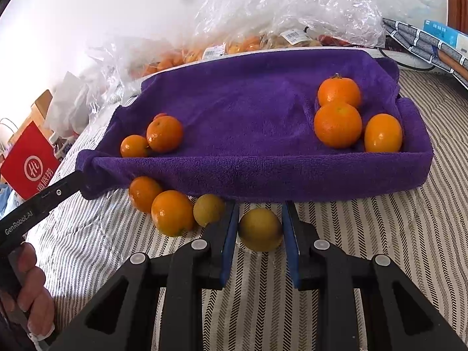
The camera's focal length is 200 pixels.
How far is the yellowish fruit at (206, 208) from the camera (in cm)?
13.7
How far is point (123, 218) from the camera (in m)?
0.157
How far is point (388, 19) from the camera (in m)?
0.239
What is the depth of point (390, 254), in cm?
10.0
